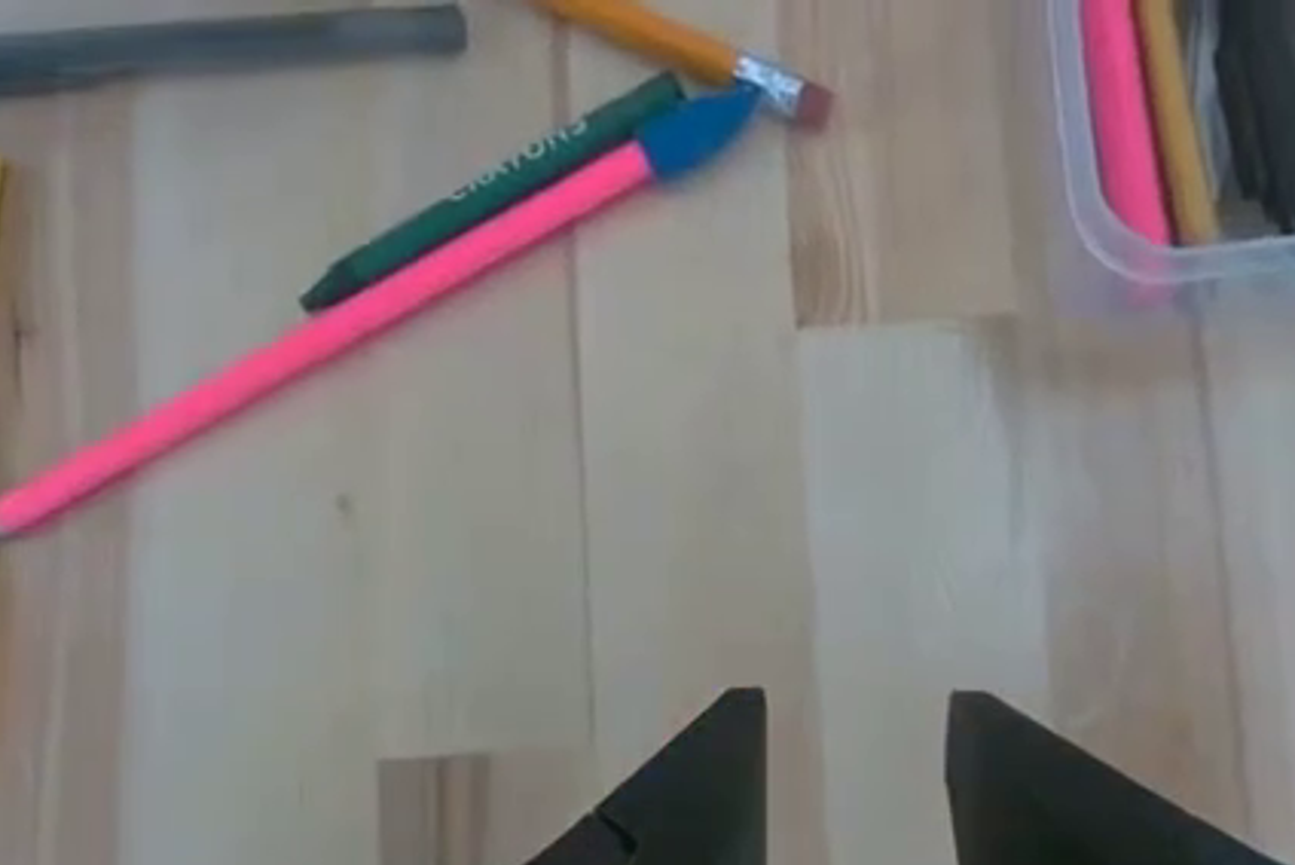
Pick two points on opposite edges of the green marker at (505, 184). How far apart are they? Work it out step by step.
Actual span ≈ 8.9 cm
Edges: (300, 301), (680, 86)
Span in the image = √((680 − 300)² + (301 − 86)²) = 437 px
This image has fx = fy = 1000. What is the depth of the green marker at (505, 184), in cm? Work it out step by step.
Distance from the camera = focal length × actual span ÷ span in the image = 1000 × 8.9 ÷ 437 = 20.4 cm
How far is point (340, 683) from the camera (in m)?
0.198
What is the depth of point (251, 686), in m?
0.198
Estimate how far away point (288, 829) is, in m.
0.195
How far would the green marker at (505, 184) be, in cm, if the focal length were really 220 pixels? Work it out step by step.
Distance from the camera = focal length × actual span ÷ span in the image = 220 × 8.9 ÷ 437 = 4.5 cm
